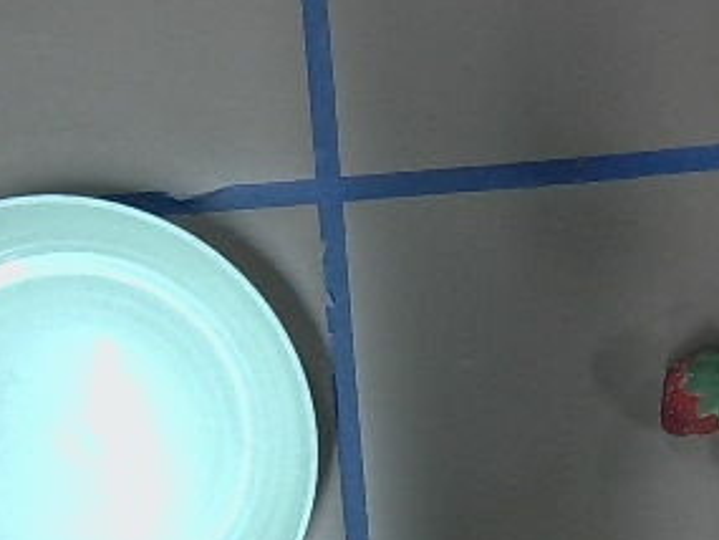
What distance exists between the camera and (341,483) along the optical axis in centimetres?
48.0

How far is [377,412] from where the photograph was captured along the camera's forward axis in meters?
0.477

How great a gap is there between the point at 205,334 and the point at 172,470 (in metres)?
0.058

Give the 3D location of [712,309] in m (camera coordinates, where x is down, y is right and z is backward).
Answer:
(0.016, 0.143, -0.473)

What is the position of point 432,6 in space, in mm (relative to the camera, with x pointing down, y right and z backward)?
(-101, 28, -465)

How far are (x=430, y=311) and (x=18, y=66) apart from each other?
185 mm

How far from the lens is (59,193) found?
473mm

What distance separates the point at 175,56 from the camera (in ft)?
1.535

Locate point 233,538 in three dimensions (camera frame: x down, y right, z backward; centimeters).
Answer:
(10.9, -5.1, -47.2)

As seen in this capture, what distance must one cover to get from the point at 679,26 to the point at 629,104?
0.115 ft

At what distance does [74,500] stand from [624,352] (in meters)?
0.231

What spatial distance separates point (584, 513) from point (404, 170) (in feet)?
0.521

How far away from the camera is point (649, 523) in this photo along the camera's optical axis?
0.480m

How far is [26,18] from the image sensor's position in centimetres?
46.8

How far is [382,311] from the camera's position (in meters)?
0.474

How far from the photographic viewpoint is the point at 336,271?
1.553 feet

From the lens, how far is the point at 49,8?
0.467m

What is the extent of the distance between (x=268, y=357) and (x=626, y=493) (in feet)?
0.519
